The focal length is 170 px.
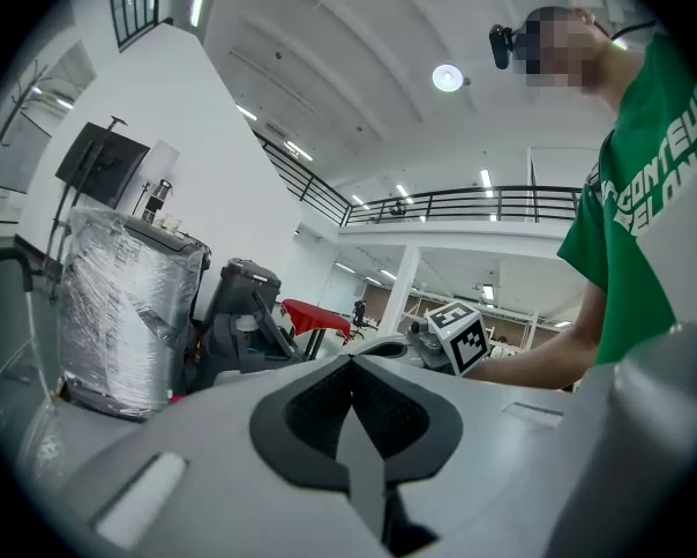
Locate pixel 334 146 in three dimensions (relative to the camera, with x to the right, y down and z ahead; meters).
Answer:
(-0.551, -4.929, 5.489)

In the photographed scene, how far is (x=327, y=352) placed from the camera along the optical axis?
3.173 m

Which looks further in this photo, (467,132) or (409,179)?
(409,179)

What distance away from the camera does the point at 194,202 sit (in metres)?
1.537

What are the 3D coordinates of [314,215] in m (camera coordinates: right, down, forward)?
(-0.865, -1.606, 4.204)

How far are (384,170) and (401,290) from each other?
4.725 m

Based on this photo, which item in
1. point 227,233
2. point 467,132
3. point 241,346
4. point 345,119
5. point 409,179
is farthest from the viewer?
point 409,179

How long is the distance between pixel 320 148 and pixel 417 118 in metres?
3.807

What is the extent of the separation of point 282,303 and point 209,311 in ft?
3.022

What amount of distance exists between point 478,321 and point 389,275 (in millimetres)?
6302

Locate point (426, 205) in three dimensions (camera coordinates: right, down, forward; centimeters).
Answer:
(179.4, -169.7, 361.4)

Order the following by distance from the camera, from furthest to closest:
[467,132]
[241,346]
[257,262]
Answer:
[467,132] → [257,262] → [241,346]

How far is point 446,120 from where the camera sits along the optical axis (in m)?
3.212

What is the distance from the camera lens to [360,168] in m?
5.909

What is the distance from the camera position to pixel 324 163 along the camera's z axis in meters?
6.525

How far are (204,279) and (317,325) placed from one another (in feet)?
4.932

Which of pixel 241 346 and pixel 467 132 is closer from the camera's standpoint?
pixel 241 346

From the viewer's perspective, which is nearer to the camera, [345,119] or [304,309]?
[304,309]

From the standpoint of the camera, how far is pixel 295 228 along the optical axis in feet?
8.127

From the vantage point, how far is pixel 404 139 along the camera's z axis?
4324 millimetres

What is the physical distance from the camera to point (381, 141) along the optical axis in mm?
4761

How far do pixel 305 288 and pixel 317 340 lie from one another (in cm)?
382.4

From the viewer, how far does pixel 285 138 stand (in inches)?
208.70
